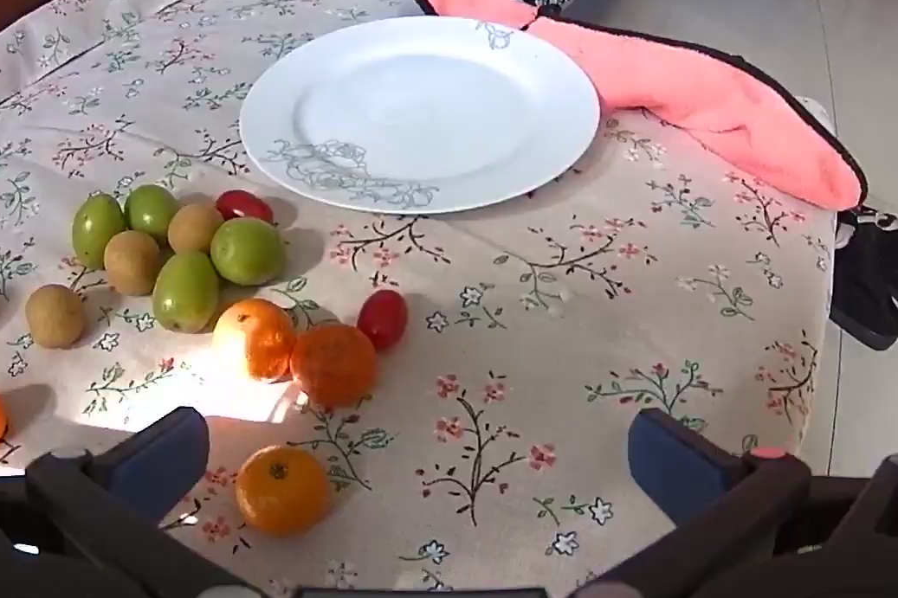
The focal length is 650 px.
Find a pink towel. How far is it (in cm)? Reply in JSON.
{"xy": [703, 92], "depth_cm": 34.7}
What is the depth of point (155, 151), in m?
0.35
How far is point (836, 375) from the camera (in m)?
0.62
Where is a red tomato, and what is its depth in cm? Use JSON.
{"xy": [236, 205], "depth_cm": 29.1}
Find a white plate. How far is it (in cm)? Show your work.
Pixel: (424, 115)
Edge pixels: (241, 115), (598, 115)
Apparent size = 598 - 241 = 357 px
Physical size ≈ 20.3 cm
Distance = focal length * physical size / apparent size = 650 * 20.3 / 357 = 37.0 cm
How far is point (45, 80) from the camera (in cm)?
43.1
